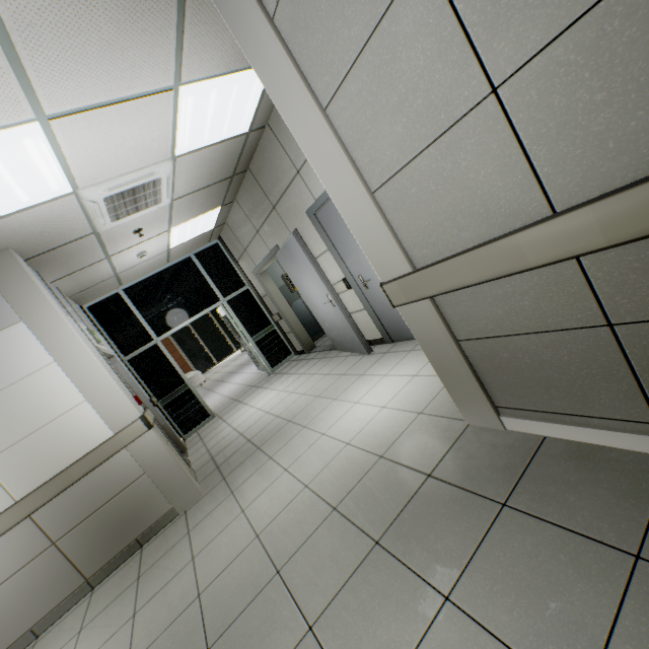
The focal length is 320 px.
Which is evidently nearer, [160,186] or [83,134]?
[83,134]

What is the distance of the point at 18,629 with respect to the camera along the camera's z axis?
2969mm

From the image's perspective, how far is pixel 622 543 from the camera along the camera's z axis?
1.19 m

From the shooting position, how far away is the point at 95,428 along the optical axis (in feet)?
11.2

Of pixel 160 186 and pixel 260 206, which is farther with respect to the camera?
pixel 260 206

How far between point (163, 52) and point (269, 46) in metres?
1.13

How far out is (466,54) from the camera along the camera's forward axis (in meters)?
1.12

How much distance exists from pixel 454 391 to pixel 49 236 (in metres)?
4.29

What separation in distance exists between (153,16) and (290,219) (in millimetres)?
2912

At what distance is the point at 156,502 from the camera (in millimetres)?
3564

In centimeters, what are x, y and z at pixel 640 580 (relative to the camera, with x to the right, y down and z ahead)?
(105, 85, 108)

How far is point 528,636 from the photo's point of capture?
1.11m

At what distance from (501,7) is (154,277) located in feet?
23.5

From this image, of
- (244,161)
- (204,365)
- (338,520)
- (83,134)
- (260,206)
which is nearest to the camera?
(338,520)

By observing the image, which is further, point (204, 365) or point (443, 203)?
point (204, 365)

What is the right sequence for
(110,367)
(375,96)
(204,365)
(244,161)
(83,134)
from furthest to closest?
(204,365) > (244,161) > (110,367) > (83,134) > (375,96)

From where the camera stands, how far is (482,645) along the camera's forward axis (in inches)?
45.7

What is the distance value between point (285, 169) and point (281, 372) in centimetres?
426

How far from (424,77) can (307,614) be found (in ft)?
8.26

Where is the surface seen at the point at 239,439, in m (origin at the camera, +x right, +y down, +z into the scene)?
(-1.23, 1.68, 4.73)

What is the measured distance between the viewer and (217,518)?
10.0ft

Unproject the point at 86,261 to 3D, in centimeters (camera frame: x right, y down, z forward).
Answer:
(-334, -89, 456)

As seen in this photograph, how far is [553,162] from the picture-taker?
1110 mm
